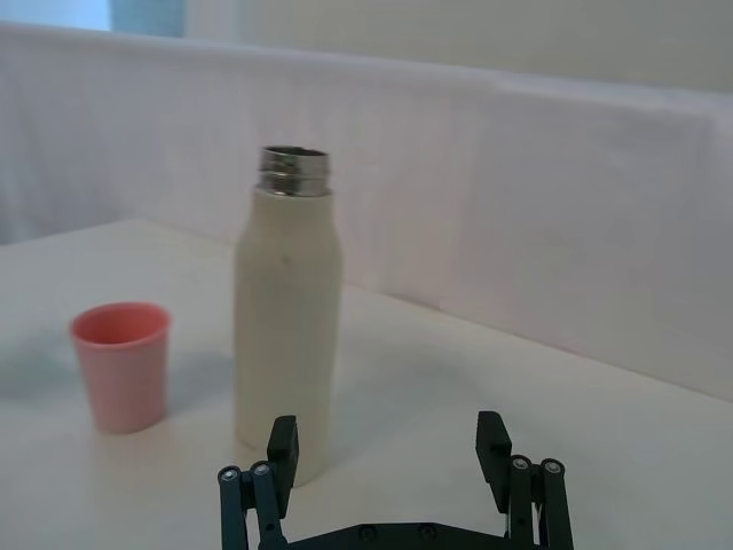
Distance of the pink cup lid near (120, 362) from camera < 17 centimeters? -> no
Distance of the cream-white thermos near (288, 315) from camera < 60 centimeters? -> yes
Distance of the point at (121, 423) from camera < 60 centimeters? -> yes
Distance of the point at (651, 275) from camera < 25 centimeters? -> no
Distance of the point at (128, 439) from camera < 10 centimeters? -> no
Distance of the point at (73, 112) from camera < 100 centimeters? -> yes
